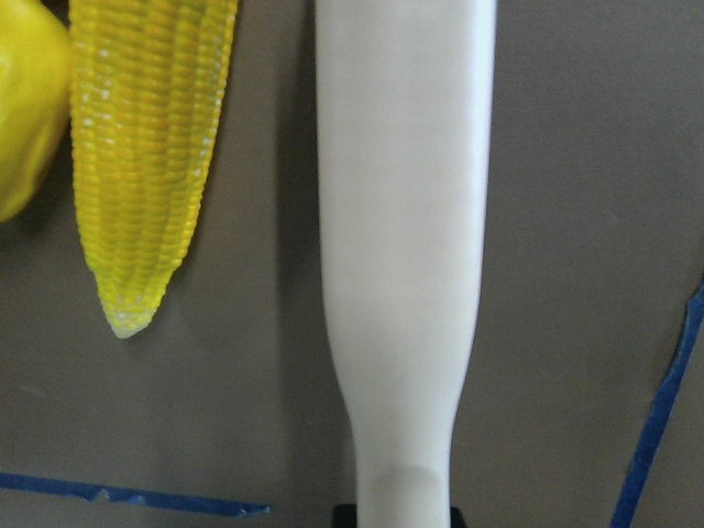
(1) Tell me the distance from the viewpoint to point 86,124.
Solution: It's roughly 17.4 centimeters from the lens.
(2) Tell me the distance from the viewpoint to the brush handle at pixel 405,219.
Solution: It's roughly 11.6 centimeters from the lens.
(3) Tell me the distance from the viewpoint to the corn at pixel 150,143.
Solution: It's roughly 17.4 centimeters from the lens.
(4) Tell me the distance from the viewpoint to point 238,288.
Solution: It's roughly 23.0 centimeters from the lens.
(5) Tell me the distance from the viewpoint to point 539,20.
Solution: It's roughly 19.1 centimeters from the lens.
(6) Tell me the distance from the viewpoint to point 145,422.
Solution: It's roughly 25.5 centimeters from the lens.
